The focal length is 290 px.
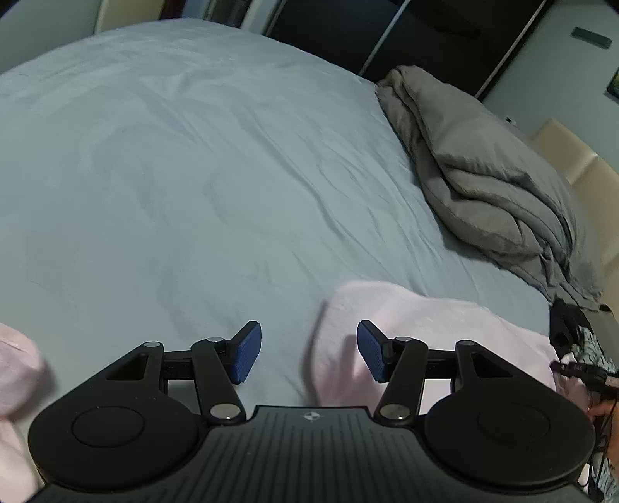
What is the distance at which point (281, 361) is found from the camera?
18.7cm

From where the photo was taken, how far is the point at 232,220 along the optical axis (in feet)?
0.805

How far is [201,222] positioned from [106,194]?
92mm

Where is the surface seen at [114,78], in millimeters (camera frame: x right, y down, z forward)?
(-312, -285, 309)

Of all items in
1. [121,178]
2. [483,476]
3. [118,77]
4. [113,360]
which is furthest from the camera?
[118,77]

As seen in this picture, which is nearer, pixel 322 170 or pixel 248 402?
pixel 248 402

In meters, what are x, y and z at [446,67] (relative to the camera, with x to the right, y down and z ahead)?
(0.984, -1.408, 1.612)

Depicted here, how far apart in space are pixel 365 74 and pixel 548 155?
4.407ft

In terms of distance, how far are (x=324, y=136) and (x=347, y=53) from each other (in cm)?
174.3

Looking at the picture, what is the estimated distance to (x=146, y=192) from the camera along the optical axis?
219mm

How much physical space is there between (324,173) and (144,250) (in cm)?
24.8

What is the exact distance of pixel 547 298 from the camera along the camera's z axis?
55.0 centimetres

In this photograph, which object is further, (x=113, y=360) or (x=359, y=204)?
(x=359, y=204)

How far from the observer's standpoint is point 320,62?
93.6 cm

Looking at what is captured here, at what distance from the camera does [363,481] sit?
40 millimetres

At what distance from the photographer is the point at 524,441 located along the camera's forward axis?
0.130ft

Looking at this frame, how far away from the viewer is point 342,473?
4.2cm
